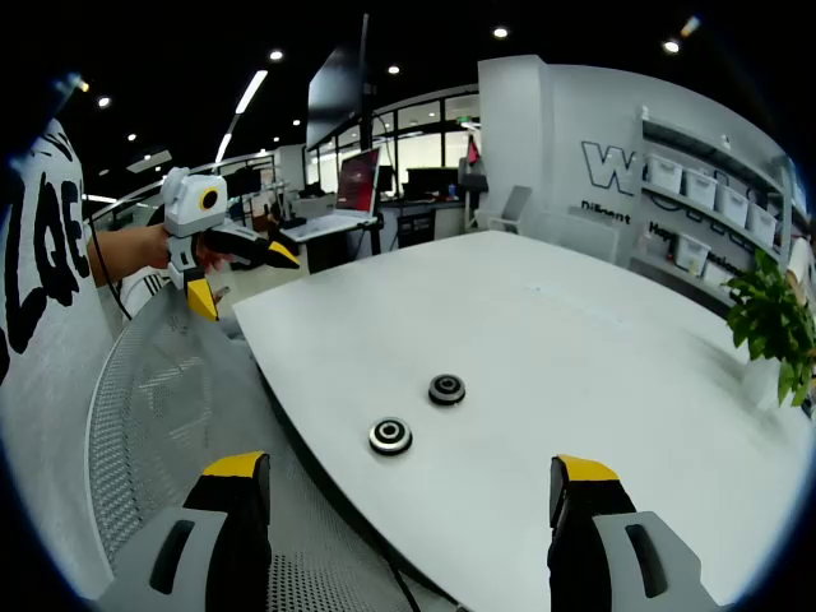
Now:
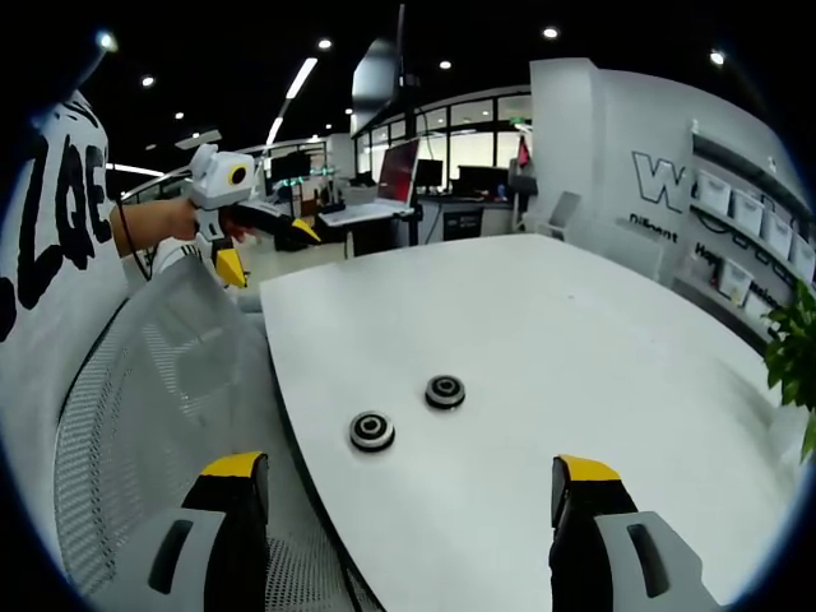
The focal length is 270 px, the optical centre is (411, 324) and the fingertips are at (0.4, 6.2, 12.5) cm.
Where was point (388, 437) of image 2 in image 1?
[406, 441]
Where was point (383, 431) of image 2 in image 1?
[401, 435]
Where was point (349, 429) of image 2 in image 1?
[368, 435]
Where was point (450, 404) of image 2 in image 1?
[453, 400]
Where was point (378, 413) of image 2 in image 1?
[394, 419]
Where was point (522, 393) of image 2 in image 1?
[518, 387]
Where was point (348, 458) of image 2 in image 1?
[371, 463]
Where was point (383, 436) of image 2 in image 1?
[402, 440]
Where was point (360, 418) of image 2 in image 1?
[378, 424]
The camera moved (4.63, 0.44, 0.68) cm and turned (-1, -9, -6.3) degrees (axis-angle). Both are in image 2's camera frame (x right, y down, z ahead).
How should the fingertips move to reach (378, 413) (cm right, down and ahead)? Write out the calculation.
In image 1: (394, 419)
Lens distortion: small
Without the rotation = (394, 419) rotated by (1, 9, 6.3) degrees = (426, 414)
Disparity in x = 426 − 378 = 48 px
Pixels from centre = 426 − 411 = 15 px
Depth = (focal length × move right − pixels from centre × move ahead) / disparity = (270 × 4.63 − 15 × 0.68) / 48 = (1250.1 − 10.2) / 48 = 1239.9 / 48 = 25.8 cm
Right of the camera ≈ -3.3 cm
Down from the camera ≈ 8.9 cm
From the fingertips = (right, down, depth) − fingertips = (-3.3, 8.9, 25.8) − (0.4, 6.2, 12.5) = (-3.7, 2.7, 13.3) cm
Would the fingertips close on that exact spot? no
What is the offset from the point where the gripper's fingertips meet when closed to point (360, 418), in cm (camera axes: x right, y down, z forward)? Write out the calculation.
In image 1: (378, 424)
Lens distortion: small
Without the rotation = (378, 424) rotated by (1, 9, 6.3) degrees = (410, 416)
Disparity in x = 410 − 360 = 50 px
Pixels from centre = 410 − 411 = -1 px
Depth = (focal length × move right − pixels from centre × move ahead) / disparity = (270 × 4.63 − (-1) × 0.68) / 50 = (1250.1 − (-0.68)) / 50 = 1250.78 / 50 = 25.0 cm
Right of the camera ≈ -5.0 cm
Down from the camera ≈ 9.3 cm
From the fingertips = (right, down, depth) − fingertips = (-5.0, 9.3, 25.0) − (0.4, 6.2, 12.5) = (-5.4, 3.1, 12.5) cm
Would the fingertips close on that exact spot? no
